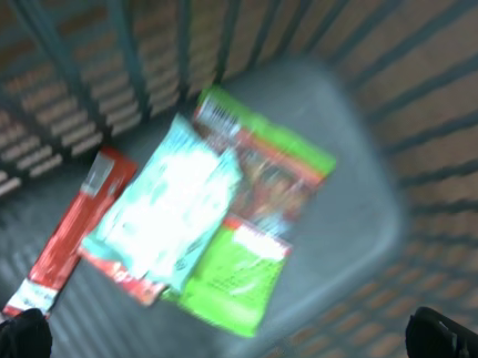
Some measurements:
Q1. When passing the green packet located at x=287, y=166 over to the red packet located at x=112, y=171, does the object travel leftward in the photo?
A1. Yes

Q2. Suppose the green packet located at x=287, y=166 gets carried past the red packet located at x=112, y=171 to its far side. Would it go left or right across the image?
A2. Left

